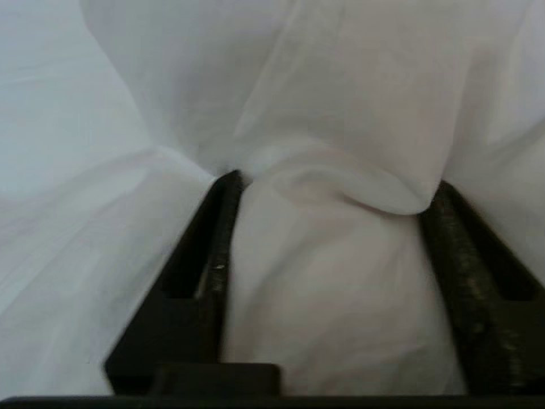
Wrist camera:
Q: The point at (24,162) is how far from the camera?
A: 16.5 cm
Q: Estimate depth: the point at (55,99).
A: 16.8 cm
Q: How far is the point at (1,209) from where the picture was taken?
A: 16.5 cm
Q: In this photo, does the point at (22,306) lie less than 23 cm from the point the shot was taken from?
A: yes
